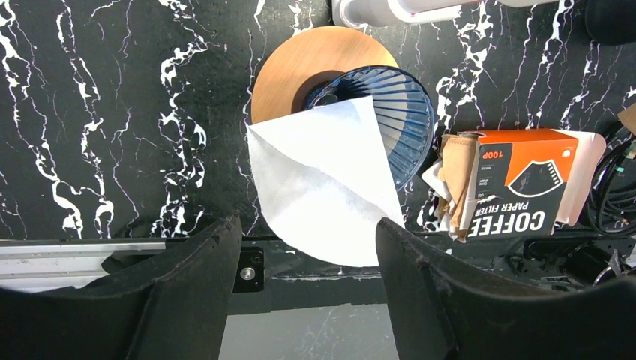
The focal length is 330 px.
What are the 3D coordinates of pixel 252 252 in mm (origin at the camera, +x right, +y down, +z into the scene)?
(-81, 94, 440)

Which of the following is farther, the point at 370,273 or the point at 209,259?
the point at 370,273

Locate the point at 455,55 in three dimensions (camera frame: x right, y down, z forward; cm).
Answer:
(17.2, -15.3, 38.6)

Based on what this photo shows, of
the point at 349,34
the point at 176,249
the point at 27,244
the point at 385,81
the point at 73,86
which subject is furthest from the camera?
the point at 27,244

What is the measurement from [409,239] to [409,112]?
0.126 m

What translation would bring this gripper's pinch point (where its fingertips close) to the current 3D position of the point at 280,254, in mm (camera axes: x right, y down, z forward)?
(-42, 82, 305)

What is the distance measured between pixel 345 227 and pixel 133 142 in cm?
29.1

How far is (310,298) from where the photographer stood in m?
0.486

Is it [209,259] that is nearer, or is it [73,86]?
[209,259]

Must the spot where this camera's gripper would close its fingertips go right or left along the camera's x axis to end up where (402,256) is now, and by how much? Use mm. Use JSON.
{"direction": "right", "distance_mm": 32}

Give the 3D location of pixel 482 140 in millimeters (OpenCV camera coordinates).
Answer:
(201, -50, 379)

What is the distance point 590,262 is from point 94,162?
0.700 meters

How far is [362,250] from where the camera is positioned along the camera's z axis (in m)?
0.210

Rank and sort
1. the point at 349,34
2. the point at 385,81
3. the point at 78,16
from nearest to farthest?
the point at 385,81, the point at 349,34, the point at 78,16

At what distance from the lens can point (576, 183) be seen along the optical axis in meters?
0.413

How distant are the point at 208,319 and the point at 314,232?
0.339 feet

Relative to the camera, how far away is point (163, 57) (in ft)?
1.125

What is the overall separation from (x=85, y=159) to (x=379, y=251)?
37.3 cm

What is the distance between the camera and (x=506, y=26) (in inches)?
15.03

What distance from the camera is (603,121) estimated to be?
44.7 cm

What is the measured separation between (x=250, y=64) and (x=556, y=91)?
0.396m

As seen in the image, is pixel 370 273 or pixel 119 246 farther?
pixel 370 273

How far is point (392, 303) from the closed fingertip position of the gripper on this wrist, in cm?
5.2

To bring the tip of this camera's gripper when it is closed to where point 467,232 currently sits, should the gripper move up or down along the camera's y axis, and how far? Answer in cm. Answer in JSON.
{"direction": "down", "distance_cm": 4.5}

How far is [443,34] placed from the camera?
0.375 metres

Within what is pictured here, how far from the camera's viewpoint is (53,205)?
0.383 meters

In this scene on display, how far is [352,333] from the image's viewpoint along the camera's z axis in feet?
1.724
